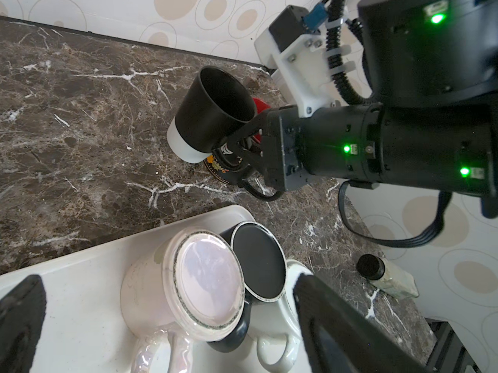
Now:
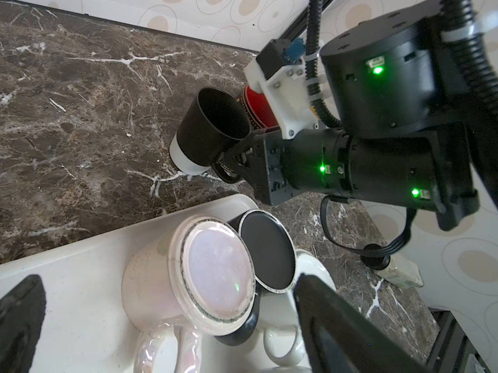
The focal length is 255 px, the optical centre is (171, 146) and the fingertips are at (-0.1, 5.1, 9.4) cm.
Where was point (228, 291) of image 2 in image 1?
[218, 299]
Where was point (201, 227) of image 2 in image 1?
[193, 239]
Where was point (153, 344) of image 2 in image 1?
[149, 350]
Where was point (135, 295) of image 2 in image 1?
[133, 302]
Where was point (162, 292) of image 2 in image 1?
[156, 300]
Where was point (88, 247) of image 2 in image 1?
[89, 257]
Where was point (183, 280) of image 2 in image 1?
[176, 289]
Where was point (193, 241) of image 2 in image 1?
[186, 252]
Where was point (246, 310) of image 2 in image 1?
[235, 317]
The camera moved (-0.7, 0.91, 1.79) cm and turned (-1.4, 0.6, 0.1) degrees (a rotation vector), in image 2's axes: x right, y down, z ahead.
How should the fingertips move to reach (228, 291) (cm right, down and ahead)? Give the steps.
In image 1: (218, 299)
Lens distortion: small
Corrected for the turn = (218, 299) rotated by (1.4, -0.6, -0.1) degrees = (215, 290)
Shift in x = 215 - 228 = -13 px
Pixels from centre = 215 - 171 = 44 px
Depth = (focal length · move right - pixels from centre · move ahead) / shift = (255 · (-0.7) - 44 · 1.79) / (-13) = (-178.5 - 78.76) / (-13) = -257.26 / (-13) = 19.8 cm
Right of the camera ≈ 4.4 cm
Down from the camera ≈ 10.5 cm
From the fingertips = (right, down, depth) - fingertips = (4.4, 10.5, 19.8) - (-0.1, 5.1, 9.4) = (4.5, 5.4, 10.4) cm
Between the fingers? no
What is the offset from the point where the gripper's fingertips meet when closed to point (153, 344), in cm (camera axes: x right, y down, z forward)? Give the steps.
In image 1: (149, 350)
Lens distortion: small
Corrected for the turn = (149, 350) rotated by (1.4, -0.6, -0.1) degrees = (147, 340)
Shift in x = 147 - 153 = -6 px, too small to triangulate
Estimated depth ≈ 23.2 cm
Right of the camera ≈ -1.6 cm
Down from the camera ≈ 16.9 cm
From the fingertips = (right, down, depth) - fingertips = (-1.6, 16.9, 23.2) - (-0.1, 5.1, 9.4) = (-1.5, 11.8, 13.8) cm
Between the fingers? no
